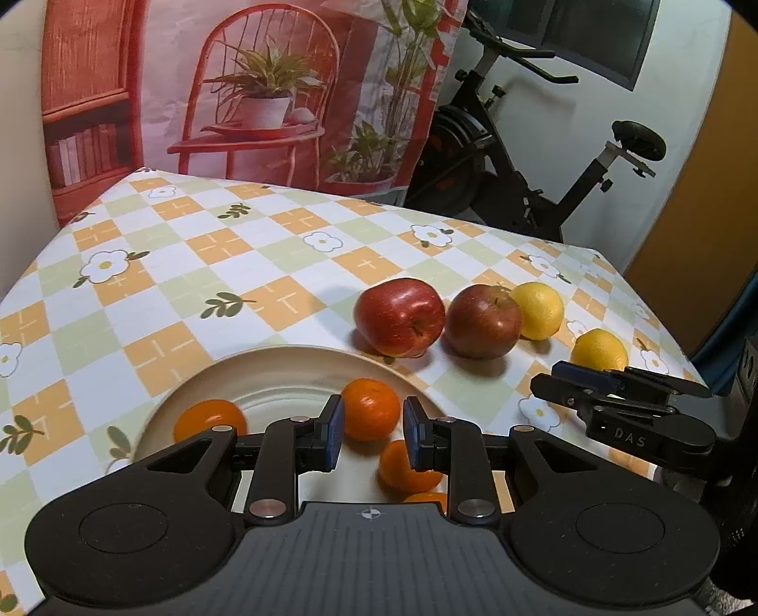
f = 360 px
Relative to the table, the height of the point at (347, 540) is 5.4 in.
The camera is 7.9 in above the table.
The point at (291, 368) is 0.7 in above the table.
